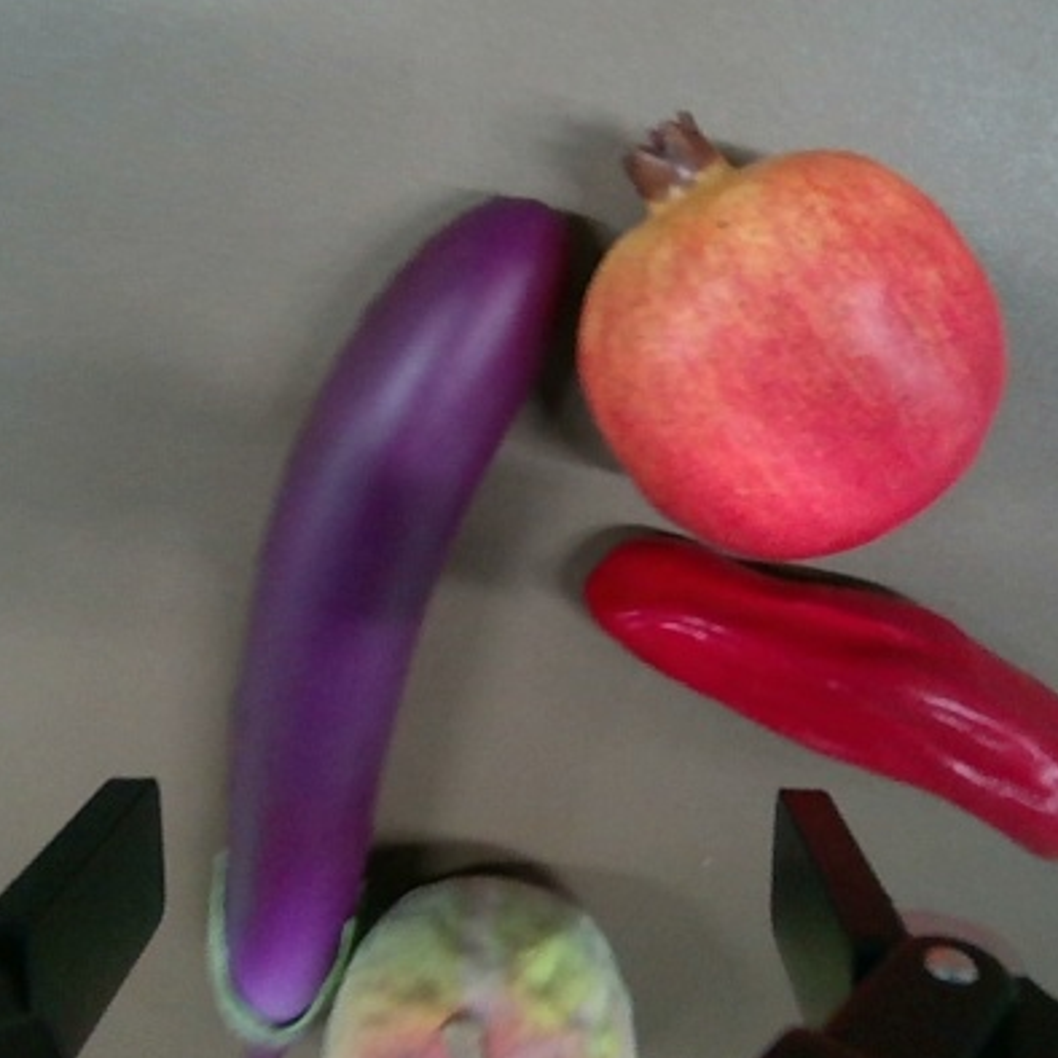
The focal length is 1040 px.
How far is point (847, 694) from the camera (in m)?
0.232
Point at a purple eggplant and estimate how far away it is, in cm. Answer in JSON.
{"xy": [371, 605], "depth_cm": 22.2}
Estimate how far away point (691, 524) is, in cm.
19.3
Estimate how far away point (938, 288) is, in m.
0.173
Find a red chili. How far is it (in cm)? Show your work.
Location: (863, 691)
Edges: (828, 756), (902, 598)
Apparent span = √((902 − 828)² + (756 − 598)²) = 174 px
Actual span ≈ 4.0 cm
Depth = focal length × actual span ÷ apparent span = 1040 × 4.0 ÷ 174 = 23.9 cm
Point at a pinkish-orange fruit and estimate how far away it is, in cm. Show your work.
Location: (479, 992)
Edges: (342, 982), (624, 982)
Apparent span = 624 − 342 = 282 px
Actual span ≈ 6.9 cm
Depth = focal length × actual span ÷ apparent span = 1040 × 6.9 ÷ 282 = 25.4 cm
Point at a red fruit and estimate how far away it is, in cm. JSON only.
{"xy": [788, 347], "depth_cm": 17.2}
